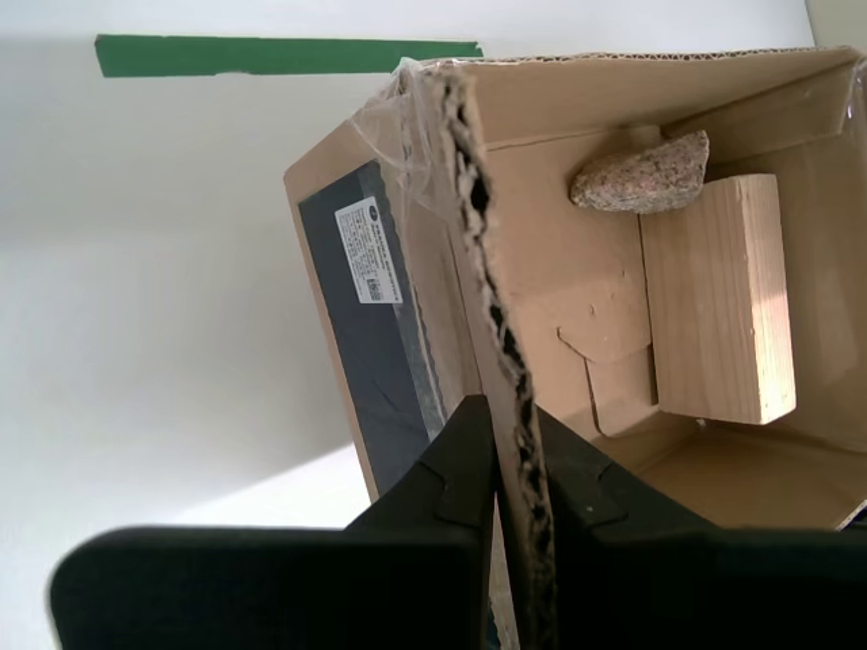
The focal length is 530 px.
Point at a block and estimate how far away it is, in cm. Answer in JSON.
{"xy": [714, 267], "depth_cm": 26.8}
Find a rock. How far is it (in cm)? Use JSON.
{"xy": [660, 179], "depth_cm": 26.0}
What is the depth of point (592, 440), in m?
0.290
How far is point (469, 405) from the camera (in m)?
0.097
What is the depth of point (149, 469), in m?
0.187
